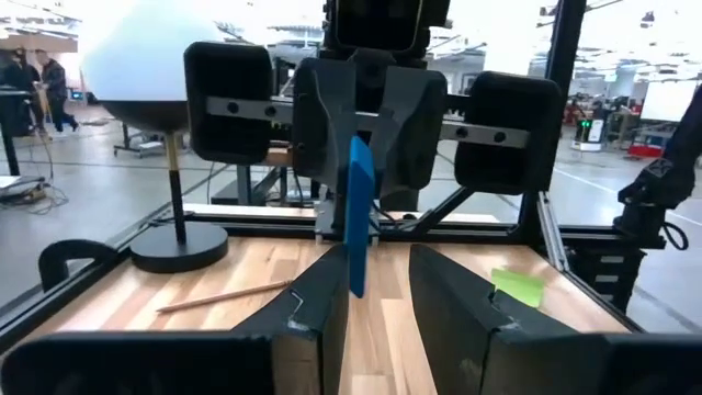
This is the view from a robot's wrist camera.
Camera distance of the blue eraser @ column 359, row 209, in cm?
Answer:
11.6 centimeters
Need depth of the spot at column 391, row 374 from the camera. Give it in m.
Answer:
0.367 meters
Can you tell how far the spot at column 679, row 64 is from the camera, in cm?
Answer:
396.6 centimeters
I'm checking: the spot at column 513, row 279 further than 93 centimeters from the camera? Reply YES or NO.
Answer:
NO
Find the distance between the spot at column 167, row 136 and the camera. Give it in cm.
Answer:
54.6 centimeters
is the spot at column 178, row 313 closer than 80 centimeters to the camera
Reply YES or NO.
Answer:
YES
